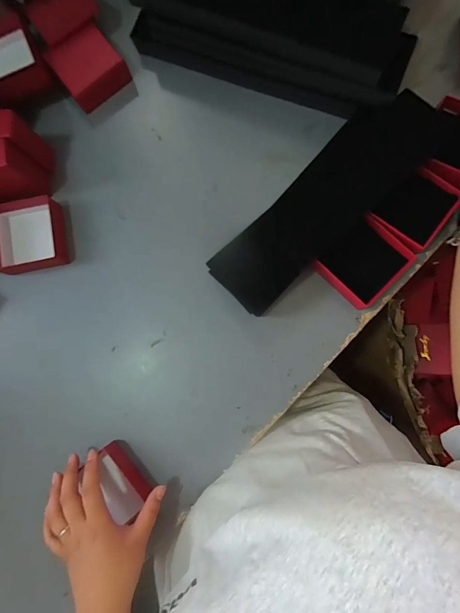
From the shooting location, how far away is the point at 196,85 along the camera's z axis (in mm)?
460

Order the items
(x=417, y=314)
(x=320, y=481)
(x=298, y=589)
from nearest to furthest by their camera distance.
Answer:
1. (x=298, y=589)
2. (x=320, y=481)
3. (x=417, y=314)

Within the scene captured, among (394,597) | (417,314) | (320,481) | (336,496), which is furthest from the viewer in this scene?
(417,314)

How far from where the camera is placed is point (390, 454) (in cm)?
37.1

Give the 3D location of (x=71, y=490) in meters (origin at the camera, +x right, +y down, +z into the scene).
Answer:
(-0.178, 0.206, 0.355)

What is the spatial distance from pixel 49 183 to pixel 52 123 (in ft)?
0.361

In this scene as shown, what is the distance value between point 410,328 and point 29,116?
69.2 centimetres

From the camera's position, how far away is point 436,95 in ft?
1.416

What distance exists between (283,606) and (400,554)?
85 mm

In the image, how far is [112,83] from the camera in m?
0.454

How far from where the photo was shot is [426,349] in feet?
1.882

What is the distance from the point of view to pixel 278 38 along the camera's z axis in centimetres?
39.9

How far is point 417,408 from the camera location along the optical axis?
0.516 metres

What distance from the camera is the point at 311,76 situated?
1.341 ft

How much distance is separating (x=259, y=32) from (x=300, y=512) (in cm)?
53.2

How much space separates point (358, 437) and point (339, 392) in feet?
0.271

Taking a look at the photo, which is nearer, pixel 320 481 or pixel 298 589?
pixel 298 589

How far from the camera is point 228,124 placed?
449 mm

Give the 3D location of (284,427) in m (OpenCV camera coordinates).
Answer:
(0.070, 0.155, 0.406)

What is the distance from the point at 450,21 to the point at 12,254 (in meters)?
0.706

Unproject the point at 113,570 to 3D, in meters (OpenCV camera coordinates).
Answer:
(-0.119, 0.268, 0.322)

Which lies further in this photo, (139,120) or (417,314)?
(417,314)

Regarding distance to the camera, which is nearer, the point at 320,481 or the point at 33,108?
the point at 320,481
